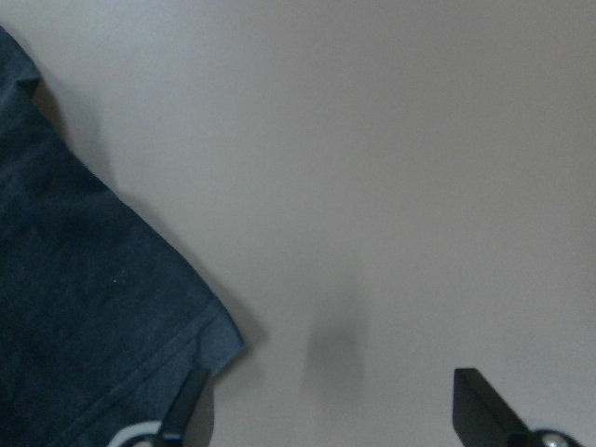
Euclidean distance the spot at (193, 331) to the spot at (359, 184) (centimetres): 9.9
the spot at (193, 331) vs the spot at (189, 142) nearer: spot at (193, 331)
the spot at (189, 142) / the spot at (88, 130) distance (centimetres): 5.2
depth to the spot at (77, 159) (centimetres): 20.6
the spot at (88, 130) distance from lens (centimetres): 21.7
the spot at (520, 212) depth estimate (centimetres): 19.7
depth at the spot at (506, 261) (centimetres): 19.0
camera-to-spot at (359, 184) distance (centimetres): 20.4
